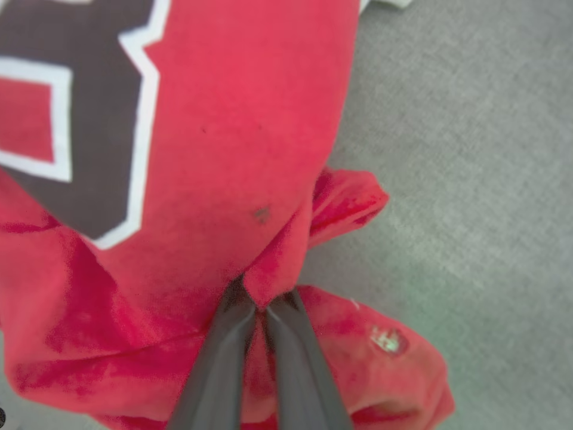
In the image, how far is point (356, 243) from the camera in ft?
0.39

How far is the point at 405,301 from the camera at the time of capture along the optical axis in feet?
0.39

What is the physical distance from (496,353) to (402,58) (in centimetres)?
12.2

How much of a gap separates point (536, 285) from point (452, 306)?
0.03 meters

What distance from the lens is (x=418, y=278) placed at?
4.70 inches

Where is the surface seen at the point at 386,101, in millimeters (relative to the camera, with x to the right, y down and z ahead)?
(41, -47, 127)

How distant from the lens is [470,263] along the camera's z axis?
121mm

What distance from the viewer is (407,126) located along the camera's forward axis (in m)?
0.13

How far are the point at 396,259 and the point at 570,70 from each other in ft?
0.37

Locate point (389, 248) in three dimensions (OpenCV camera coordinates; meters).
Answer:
(0.039, 0.013, 0.120)

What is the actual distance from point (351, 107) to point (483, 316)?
9.5 cm

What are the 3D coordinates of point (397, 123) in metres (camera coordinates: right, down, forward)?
(0.045, -0.037, 0.125)

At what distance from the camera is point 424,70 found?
129 millimetres

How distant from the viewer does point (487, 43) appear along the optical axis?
0.437ft

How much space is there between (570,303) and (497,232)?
3.9 cm

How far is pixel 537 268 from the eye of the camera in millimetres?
122

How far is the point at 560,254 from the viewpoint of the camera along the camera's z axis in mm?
123

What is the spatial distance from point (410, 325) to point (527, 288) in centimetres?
4.7
